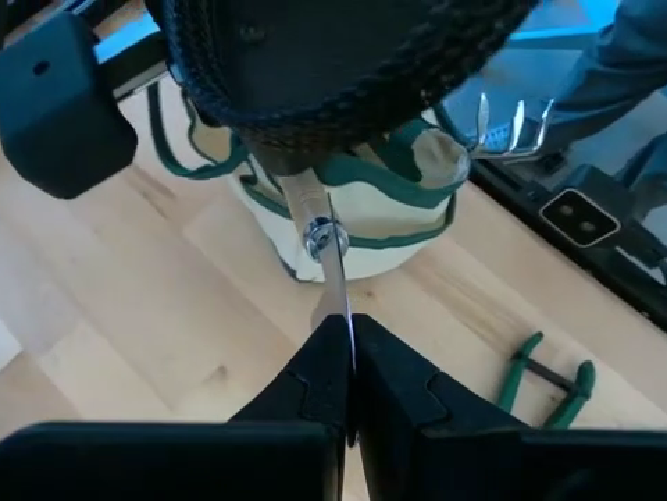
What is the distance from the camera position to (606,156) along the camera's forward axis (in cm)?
125.4

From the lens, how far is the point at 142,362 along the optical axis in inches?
12.45

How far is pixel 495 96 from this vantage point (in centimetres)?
131.8

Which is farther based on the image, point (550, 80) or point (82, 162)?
point (550, 80)

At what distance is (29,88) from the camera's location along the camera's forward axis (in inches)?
5.38

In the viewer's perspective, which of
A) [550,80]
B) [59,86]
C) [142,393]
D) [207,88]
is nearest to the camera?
[207,88]

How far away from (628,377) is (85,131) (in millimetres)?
369

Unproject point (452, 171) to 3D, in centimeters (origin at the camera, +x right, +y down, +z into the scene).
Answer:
(5.8, -3.9, 22.6)

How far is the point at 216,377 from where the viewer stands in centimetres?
31.5

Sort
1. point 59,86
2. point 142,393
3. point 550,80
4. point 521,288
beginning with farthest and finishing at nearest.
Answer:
1. point 550,80
2. point 521,288
3. point 142,393
4. point 59,86

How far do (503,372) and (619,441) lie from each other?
0.32 meters

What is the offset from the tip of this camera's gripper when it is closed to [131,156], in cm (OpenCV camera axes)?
(-7.1, -5.2, 3.8)

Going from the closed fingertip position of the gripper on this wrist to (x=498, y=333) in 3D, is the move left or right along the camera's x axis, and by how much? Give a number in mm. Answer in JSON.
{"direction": "right", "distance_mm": 117}

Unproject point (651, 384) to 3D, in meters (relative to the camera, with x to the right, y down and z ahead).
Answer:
(0.223, 0.095, 0.329)

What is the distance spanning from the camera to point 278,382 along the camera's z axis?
0.228 ft

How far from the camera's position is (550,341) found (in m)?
0.34

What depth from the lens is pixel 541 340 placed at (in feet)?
1.10

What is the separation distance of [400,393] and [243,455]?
0.123 feet

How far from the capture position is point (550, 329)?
338mm

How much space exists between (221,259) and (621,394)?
303mm

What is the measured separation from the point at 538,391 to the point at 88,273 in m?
0.34

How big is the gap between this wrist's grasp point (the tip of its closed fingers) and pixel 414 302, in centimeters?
23.7

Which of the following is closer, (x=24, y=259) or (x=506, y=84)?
(x=24, y=259)

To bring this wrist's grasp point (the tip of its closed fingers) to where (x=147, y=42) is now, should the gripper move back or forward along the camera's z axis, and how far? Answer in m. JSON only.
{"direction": "forward", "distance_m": 0.034}

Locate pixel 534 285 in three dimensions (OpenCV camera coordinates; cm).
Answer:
(15.0, 2.7, 34.7)

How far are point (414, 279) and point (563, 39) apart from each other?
47.80 inches

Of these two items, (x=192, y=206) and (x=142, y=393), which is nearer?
(x=142, y=393)
